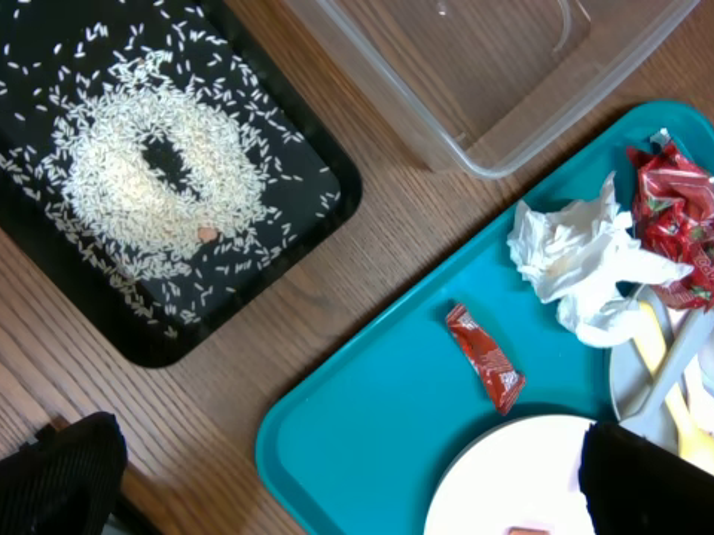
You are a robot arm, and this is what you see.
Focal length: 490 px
Question: Could you tell me the side and height adjustment to line the gripper up with the yellow plastic spoon at pixel (701, 448) (metres)? A rough figure will do. Reply in plain English.
Answer: 0.26 m to the right and 0.21 m down, roughly.

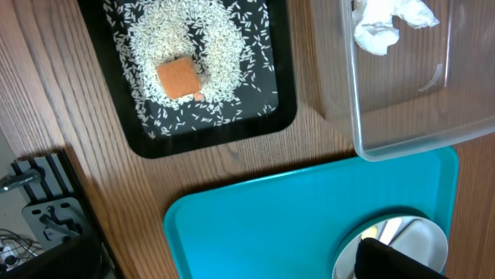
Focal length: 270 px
Question: Could you tell me the side and height adjustment to line the gripper up with the orange cube at pixel (180, 80) (metres)? A rough figure will do. Reply in plain English.
Answer: 0.05 m to the left and 0.01 m up, roughly.

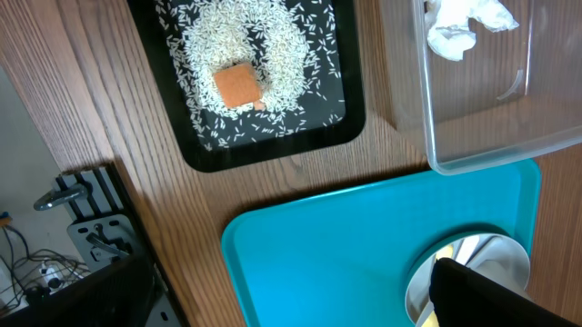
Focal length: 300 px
Question: Could you tell me the side and height adjustment to line the gripper up with the orange cube at pixel (235, 80) (metres)? A rough figure will do. Reply in plain English.
Answer: 0.05 m to the left and 0.02 m up, roughly.

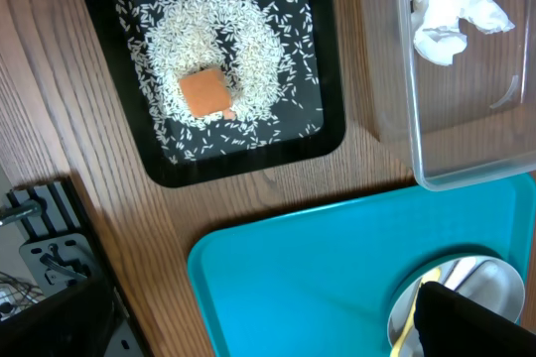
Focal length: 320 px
Question: Could you tell me the side and height adjustment to line the gripper up with the orange cube at pixel (206, 94) (metres)? A rough figure will do. Reply in plain English.
Answer: 0.05 m to the left and 0.01 m up, roughly.

